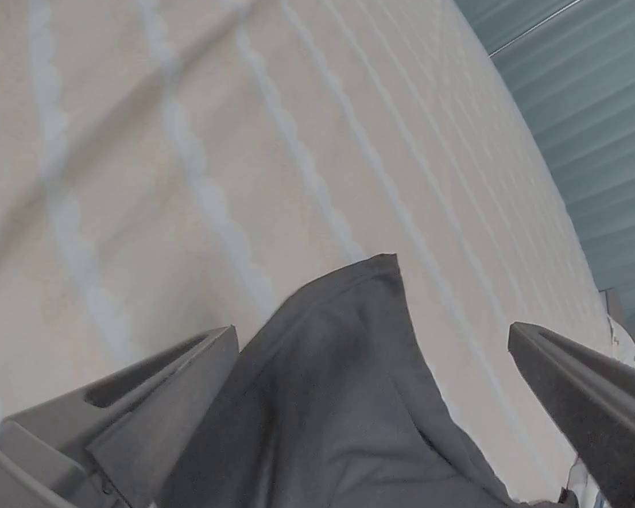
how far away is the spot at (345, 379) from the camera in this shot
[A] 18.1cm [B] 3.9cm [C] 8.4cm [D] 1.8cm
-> A
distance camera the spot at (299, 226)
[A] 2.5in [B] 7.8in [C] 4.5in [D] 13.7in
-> B
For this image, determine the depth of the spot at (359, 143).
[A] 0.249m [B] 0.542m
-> A
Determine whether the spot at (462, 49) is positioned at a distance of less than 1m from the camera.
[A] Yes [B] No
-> A
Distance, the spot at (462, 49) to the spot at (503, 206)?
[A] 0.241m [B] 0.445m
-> B
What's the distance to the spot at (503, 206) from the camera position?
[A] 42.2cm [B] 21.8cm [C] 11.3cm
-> A
